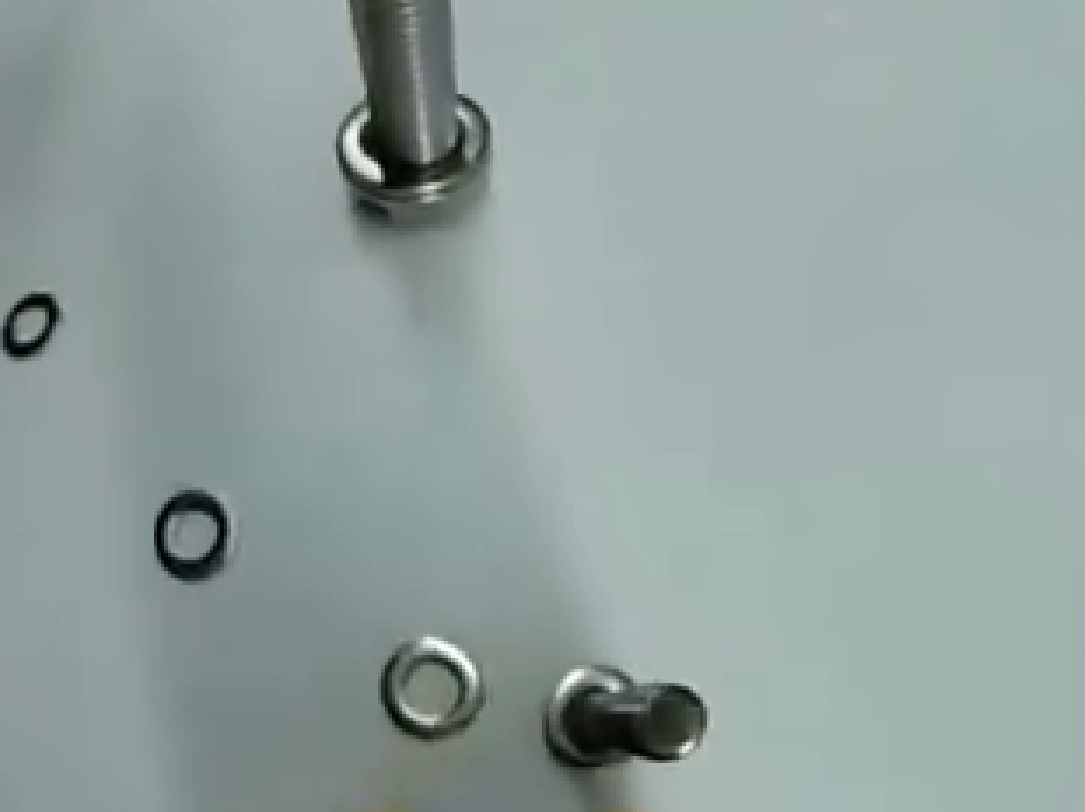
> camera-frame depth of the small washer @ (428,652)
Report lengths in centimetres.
14.1 centimetres.
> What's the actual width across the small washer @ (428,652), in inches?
0.8 inches.
